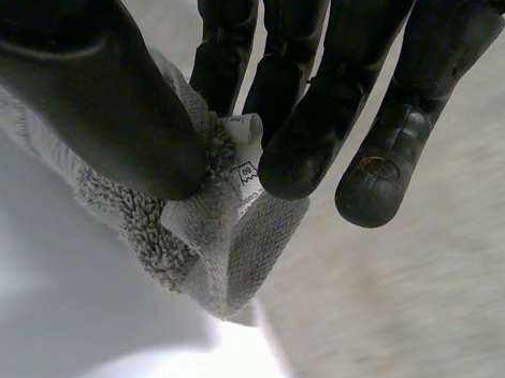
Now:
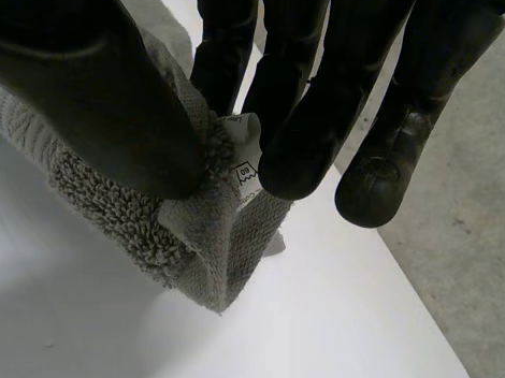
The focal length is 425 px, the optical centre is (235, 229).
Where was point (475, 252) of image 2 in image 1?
out of view
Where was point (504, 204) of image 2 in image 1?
[409, 347]
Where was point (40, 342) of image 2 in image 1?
out of view
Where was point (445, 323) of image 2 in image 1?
out of view
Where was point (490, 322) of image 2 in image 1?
out of view
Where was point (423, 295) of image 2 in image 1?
out of view
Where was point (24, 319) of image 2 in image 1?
out of view
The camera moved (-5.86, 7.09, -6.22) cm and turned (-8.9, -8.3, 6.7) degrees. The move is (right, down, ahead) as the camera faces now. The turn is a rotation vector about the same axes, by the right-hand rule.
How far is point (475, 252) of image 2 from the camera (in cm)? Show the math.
Same point in image 1: out of view, so can't triangulate
Depth by eye ≈ 60.2 cm
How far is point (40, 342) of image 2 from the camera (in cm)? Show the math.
Same point in image 1: out of view, so can't triangulate
Depth by eye ≈ 20.2 cm
